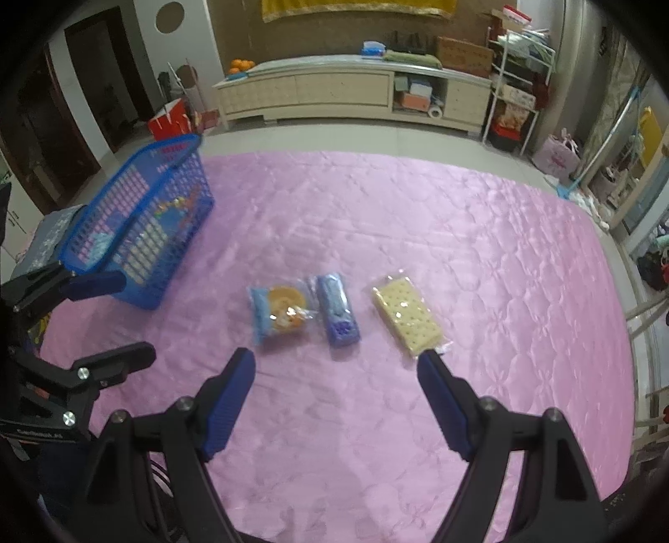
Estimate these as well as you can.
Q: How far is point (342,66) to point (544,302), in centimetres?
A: I'd say 144.0 centimetres.
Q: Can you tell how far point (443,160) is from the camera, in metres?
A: It's 1.103 metres away.
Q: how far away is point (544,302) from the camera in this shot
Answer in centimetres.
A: Looks like 25.2 centimetres.
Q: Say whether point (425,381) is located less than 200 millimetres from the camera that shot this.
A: Yes.
